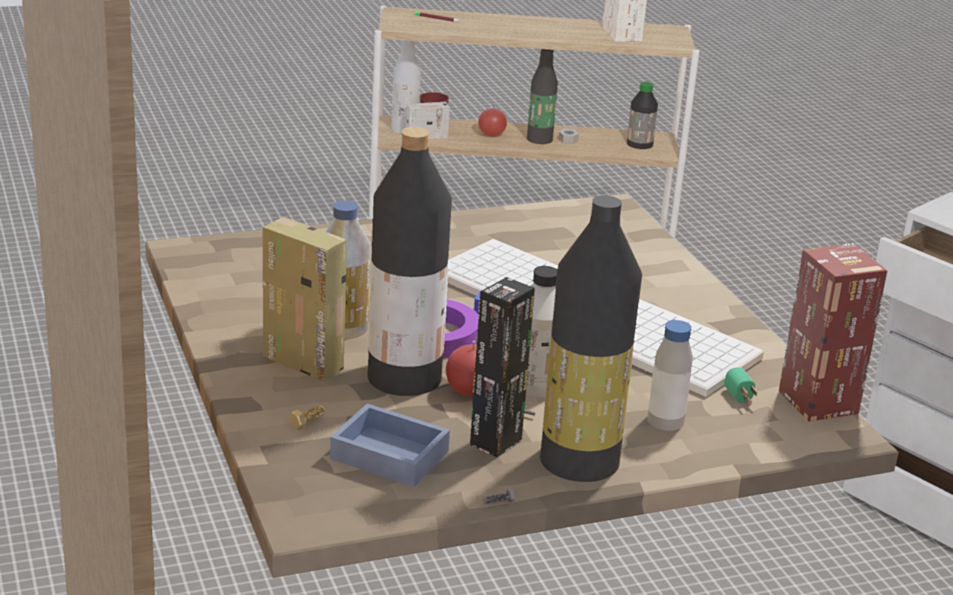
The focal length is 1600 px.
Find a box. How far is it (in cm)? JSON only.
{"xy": [501, 365], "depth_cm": 169.5}
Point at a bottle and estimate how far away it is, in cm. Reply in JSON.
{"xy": [591, 349], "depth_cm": 164.0}
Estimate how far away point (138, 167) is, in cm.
464.8
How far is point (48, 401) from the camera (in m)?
3.50
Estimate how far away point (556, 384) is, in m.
1.68
